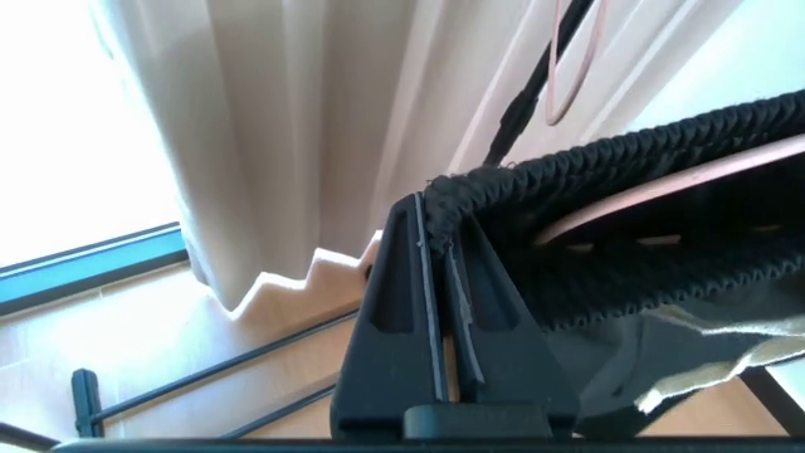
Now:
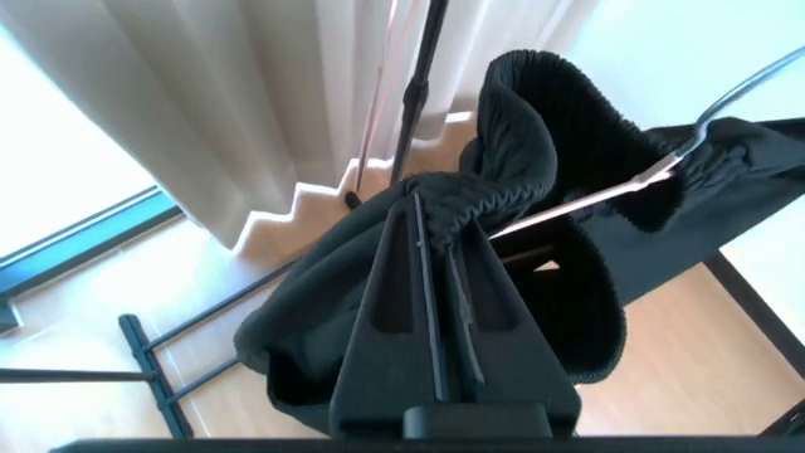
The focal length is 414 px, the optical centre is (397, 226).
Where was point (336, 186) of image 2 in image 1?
[358, 257]
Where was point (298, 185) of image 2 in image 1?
[317, 251]
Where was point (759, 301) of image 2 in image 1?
out of view
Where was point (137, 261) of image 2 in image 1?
[117, 308]
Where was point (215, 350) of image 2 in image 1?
[182, 430]
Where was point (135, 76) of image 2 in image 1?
[201, 67]
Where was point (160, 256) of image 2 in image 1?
[145, 306]
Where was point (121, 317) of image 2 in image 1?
[77, 372]
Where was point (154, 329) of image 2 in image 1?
[112, 393]
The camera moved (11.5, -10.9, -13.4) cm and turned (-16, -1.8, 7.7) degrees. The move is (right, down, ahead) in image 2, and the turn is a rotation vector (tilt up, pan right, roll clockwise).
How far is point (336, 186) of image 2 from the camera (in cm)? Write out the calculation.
In image 1: (358, 257)
Lens distortion: small
With the camera's turn undone = (358, 257) rotated by (16, 1.8, -7.7) degrees = (367, 145)
Disparity in y = 145 - 186 = -41 px
Pixels from centre = 145 - 226 = -81 px
Depth = (focal length * move down - pixels from centre * move ahead) / disparity = (414 * (-10.9) - (-81) * (-13.4)) / (-41) = (-4512.6 - 1085.4) / (-41) = -5598 / (-41) = 136.5 cm
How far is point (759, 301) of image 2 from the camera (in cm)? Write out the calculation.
In image 1: out of view, so can't triangulate
Depth by eye: about 138.0 cm
